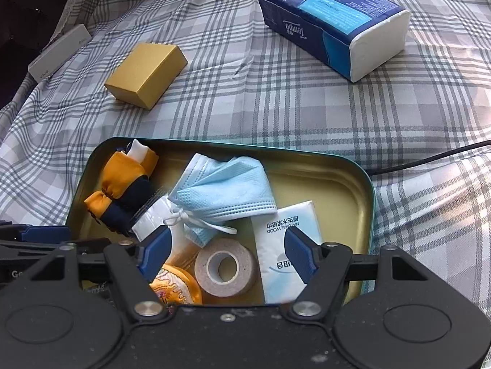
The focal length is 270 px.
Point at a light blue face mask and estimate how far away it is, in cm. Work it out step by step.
Position in the image: (213, 192)
Edge pixels: (177, 209), (265, 173)
Span in pixels = sqrt((265 - 177)^2 + (209 - 173)^2) = 95 px
Actual span ≈ 7.8 cm
Distance from the camera = focal length * actual span / span in pixels = 270 * 7.8 / 95 = 22.2 cm
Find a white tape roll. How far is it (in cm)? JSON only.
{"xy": [221, 247], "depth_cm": 21.8}
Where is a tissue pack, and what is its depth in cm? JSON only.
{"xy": [348, 27], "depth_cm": 21.0}
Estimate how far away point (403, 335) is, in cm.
4.1
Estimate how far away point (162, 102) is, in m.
0.331
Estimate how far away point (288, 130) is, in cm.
25.7
